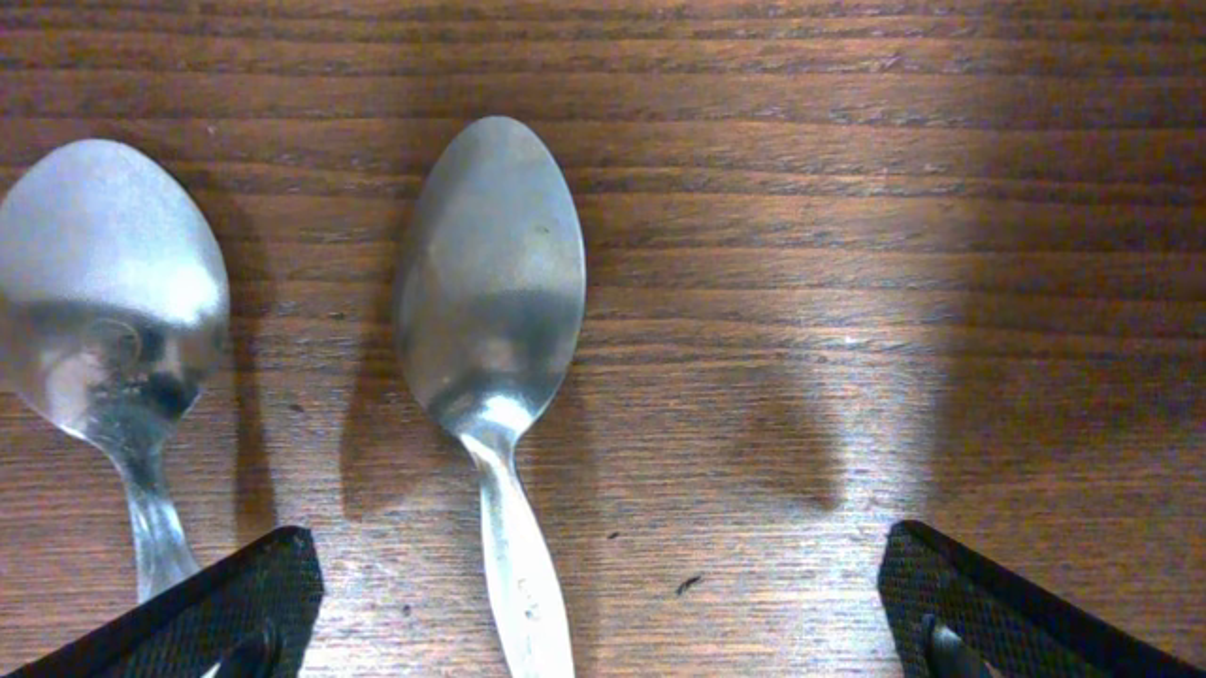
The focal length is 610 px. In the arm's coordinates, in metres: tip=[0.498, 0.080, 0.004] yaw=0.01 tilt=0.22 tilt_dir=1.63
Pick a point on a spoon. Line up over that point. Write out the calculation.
Spoon: at (115, 283)
Where the gripper would land: (600, 524)
Error right in the image ≈ -0.066 m
Error up in the image ≈ 0.043 m
Image right, in the arm's axes = (cos(yaw), sin(yaw)) = (cos(0.01), sin(0.01)) = (1.000, 0.010)
Image up, in the arm's axes = (-sin(yaw), cos(yaw)) = (-0.010, 1.000)
Move = error right × image right + error up × image up = -0.066 × (1.000, 0.010) + 0.043 × (-0.010, 1.000) = (-0.066, 0.042) m
Target = tip + move = (0.498, 0.080) + (-0.066, 0.042) = (0.432, 0.122) m
Distance to move = √((-0.066)² + 0.042²) = 0.078 m
Lined up before the move (within 0.02 m)? 0.078 ≥ 0.02, so no
